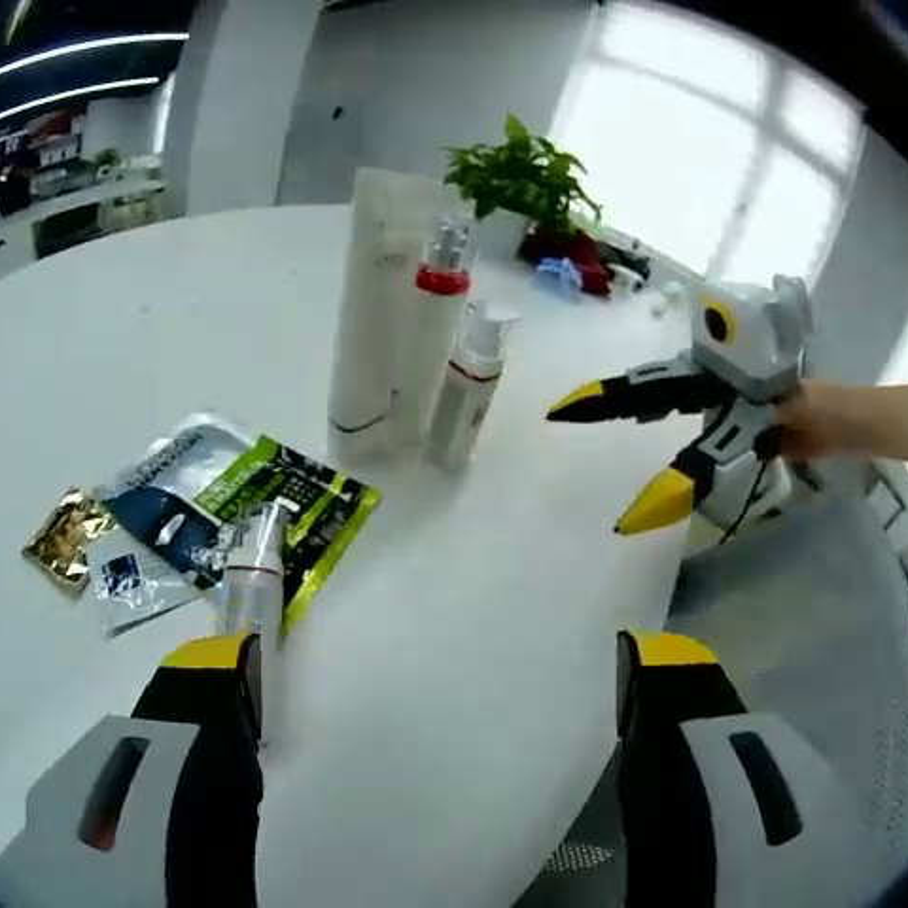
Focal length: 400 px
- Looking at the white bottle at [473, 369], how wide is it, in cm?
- 3.1 cm
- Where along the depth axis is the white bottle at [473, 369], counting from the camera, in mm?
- 232 mm
